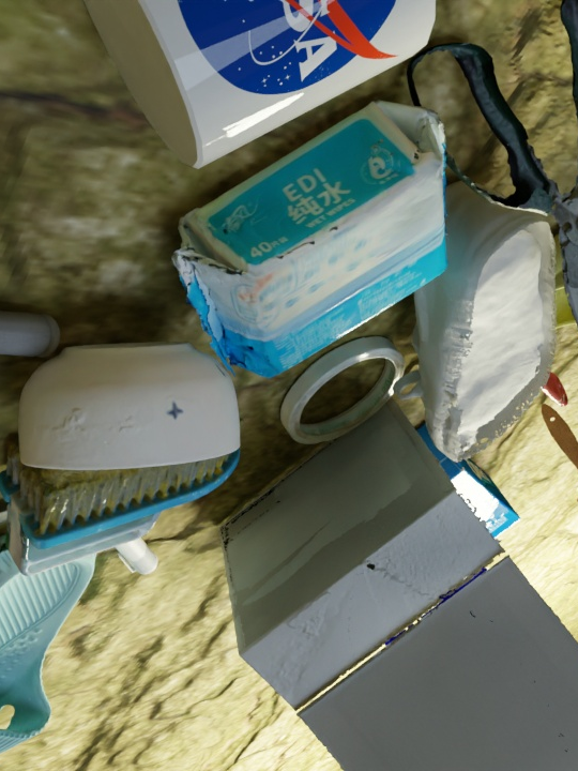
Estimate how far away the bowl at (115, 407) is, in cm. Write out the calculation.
Edges: (19, 411), (238, 401)
Actual size: about 10.5 cm
Size in pixels = sqrt((238 - 19)^2 + (411 - 401)^2) = 219 px
Focal length: about 980 px
Distance = focal length * actual size / size in pixels = 980 * 10.5 / 219 = 47.0 cm
